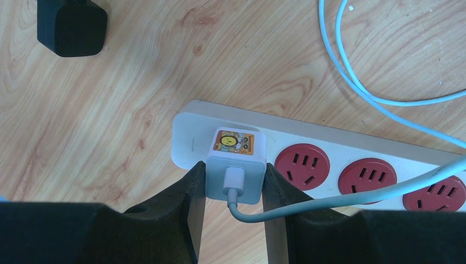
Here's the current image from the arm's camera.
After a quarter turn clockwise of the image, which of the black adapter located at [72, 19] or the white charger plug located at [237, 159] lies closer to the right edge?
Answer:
the black adapter
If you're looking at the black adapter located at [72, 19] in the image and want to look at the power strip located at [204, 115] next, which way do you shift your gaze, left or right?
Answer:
right
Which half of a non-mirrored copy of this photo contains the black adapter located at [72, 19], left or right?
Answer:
left
